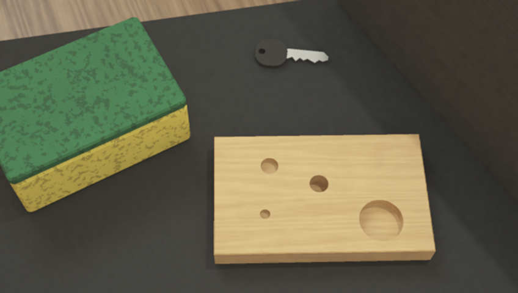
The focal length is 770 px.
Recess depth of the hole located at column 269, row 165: 4 mm
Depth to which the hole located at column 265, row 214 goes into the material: 3 mm
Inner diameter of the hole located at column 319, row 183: 10 mm
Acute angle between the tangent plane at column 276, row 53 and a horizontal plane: 0°
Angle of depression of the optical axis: 62°
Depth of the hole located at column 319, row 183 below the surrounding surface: 9 mm
